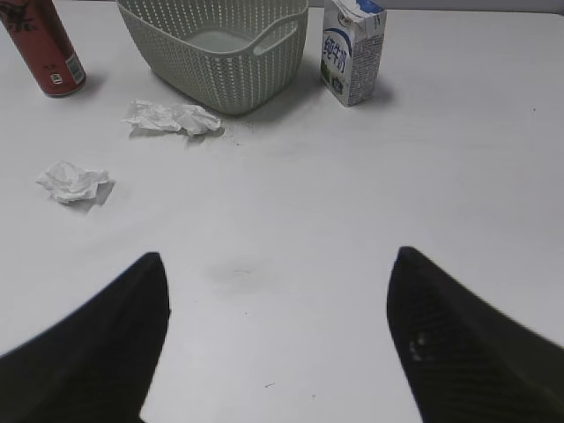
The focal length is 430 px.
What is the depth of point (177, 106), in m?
0.476
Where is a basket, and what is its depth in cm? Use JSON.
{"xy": [230, 53], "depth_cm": 41.1}
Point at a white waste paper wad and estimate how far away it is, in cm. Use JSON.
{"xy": [145, 115], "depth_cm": 47.5}
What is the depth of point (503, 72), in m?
0.511
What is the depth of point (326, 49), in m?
0.483
